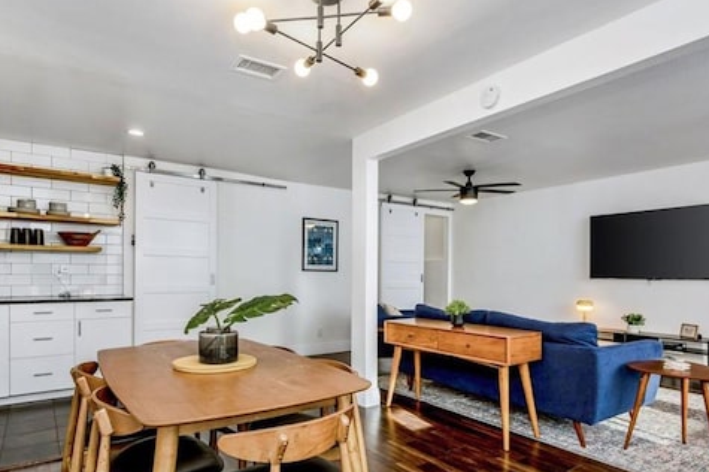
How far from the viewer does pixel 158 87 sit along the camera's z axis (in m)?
3.23

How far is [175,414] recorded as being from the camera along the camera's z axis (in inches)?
53.3

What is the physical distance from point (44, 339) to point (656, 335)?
6.62m

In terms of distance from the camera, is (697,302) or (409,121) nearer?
(409,121)

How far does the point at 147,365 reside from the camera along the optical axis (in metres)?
2.07

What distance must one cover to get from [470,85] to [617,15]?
97 cm

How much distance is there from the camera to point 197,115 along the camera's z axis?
3.83 metres

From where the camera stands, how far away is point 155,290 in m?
4.98

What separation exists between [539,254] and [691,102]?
363 cm

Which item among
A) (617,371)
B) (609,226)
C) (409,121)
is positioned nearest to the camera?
(617,371)

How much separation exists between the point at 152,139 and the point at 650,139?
4819 mm

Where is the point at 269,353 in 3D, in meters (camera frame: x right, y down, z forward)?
(-0.47, 0.65, 2.45)

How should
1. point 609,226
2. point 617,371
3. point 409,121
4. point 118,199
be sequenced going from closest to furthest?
1. point 617,371
2. point 409,121
3. point 118,199
4. point 609,226

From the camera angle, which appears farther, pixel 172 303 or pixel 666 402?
pixel 172 303

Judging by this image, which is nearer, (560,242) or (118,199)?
(118,199)

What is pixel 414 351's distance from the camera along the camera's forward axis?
172 inches

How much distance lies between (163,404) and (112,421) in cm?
17

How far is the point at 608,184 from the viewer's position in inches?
248

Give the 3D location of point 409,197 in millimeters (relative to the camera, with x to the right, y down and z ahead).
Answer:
(892, -605, 7596)

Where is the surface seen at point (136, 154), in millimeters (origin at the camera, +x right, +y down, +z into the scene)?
(-2423, -890, 5005)

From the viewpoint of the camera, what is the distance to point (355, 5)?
231 centimetres

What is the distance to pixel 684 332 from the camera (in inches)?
208

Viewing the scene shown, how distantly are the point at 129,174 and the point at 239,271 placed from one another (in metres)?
1.75
